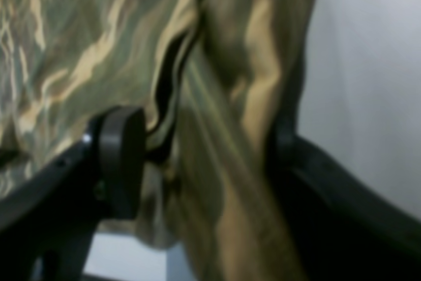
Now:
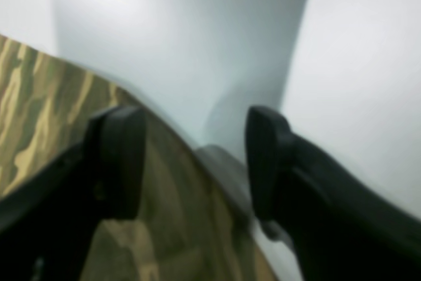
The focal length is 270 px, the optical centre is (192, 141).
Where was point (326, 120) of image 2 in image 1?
out of view
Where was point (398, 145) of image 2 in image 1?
out of view
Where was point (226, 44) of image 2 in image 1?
out of view
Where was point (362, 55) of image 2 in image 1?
out of view
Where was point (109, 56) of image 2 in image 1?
out of view
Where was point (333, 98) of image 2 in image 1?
out of view
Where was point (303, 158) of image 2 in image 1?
on the gripper
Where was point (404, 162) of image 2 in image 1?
out of view
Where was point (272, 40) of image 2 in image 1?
out of view
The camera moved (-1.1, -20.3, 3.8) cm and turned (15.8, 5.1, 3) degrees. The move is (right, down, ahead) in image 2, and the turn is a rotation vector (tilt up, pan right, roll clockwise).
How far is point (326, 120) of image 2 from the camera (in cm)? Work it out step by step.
In image 1: out of view, so can't triangulate
Depth by eye ≈ 10.5 cm
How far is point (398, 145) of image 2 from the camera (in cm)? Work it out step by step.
In image 1: out of view, so can't triangulate
Depth by eye ≈ 9.2 cm
